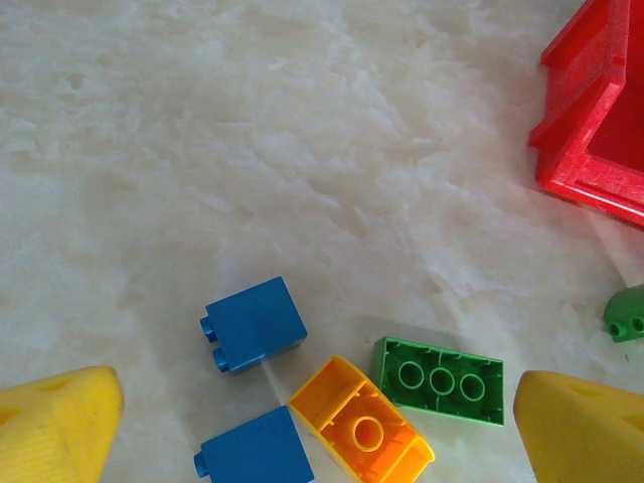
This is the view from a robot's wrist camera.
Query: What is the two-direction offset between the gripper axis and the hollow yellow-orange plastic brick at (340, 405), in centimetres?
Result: Right by 0.9 centimetres; down by 6.0 centimetres.
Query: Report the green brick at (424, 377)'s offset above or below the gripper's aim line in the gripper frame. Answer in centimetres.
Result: Down by 7.4 centimetres.
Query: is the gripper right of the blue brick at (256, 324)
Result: Yes.
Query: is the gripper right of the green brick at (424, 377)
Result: No.
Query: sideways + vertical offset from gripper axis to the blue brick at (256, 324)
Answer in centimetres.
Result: Left by 2.9 centimetres; down by 4.1 centimetres.
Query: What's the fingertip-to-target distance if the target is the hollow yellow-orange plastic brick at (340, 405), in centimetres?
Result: 7.8 centimetres.
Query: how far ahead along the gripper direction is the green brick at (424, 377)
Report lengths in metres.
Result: 0.079 metres.
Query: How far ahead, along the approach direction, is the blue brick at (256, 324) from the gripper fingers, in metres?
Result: 0.078 metres.
